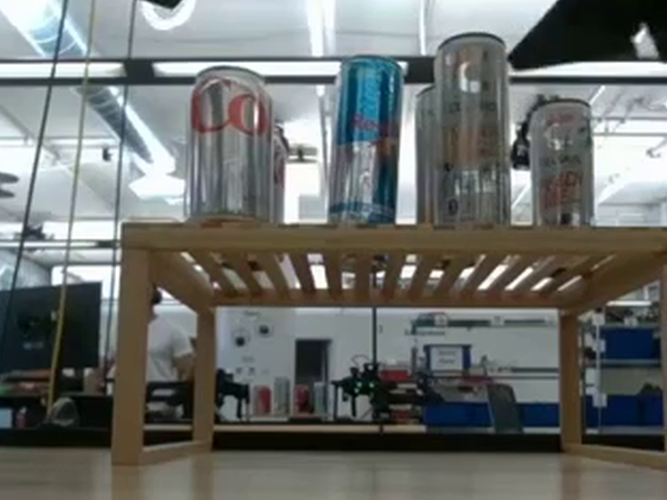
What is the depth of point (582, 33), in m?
0.420
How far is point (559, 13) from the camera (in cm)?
43.0
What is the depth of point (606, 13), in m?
0.396
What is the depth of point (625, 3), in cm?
35.9
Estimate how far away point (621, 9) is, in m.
0.365
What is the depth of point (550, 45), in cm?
43.7
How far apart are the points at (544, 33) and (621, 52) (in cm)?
5.1
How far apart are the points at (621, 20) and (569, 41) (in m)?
0.031
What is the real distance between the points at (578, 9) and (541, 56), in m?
0.033
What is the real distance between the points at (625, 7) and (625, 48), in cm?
7.5
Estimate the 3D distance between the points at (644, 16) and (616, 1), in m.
0.113
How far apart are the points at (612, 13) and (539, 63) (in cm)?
6.6
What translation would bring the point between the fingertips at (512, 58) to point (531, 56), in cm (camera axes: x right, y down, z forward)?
0.9, 0.5, -1.5
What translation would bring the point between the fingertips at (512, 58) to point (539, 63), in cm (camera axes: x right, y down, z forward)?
1.6, 0.6, -0.8
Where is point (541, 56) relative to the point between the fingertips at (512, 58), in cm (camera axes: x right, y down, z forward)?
1.4, 0.7, -2.0
